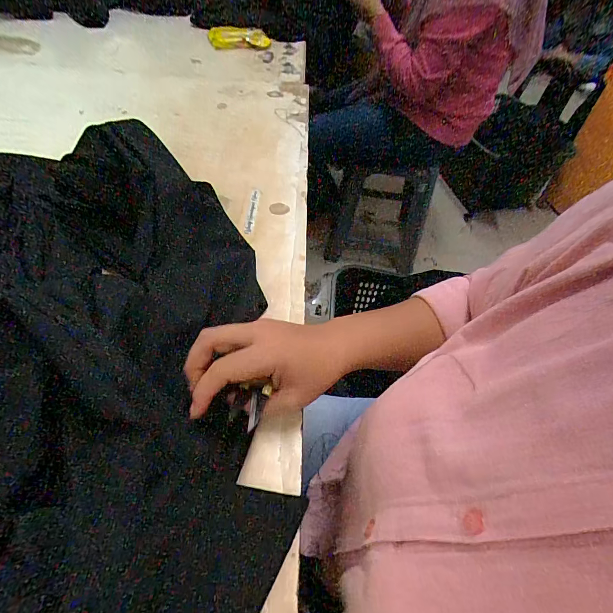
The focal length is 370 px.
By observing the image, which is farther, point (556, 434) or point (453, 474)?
point (453, 474)

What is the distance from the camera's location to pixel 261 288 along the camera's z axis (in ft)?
1.296

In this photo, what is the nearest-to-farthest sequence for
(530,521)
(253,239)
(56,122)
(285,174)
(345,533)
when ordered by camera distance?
(530,521)
(345,533)
(253,239)
(285,174)
(56,122)

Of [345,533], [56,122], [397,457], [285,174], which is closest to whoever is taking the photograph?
[397,457]

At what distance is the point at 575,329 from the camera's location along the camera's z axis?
0.195m

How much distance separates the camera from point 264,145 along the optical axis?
561 mm

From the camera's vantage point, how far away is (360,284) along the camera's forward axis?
1.011m

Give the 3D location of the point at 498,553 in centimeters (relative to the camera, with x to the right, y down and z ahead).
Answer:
(8.8, 11.3, 17.1)

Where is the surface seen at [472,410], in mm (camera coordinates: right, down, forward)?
(98, 62, 220)

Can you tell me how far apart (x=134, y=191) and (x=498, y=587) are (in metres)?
0.425

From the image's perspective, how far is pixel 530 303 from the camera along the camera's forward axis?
0.744 feet

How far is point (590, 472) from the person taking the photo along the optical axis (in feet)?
0.513

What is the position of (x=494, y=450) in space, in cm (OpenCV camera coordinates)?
(9.9, 7.6, 19.5)

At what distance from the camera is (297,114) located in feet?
2.048

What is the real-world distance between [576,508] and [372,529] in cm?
12.8

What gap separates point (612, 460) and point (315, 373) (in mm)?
187

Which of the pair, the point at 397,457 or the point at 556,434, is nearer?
the point at 556,434

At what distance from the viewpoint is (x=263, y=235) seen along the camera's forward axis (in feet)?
1.461

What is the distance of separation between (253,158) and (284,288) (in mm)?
238

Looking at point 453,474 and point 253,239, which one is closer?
point 453,474

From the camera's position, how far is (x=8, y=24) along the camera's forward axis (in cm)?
81.9

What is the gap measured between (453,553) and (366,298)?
872 millimetres

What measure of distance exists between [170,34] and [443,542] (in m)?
1.020
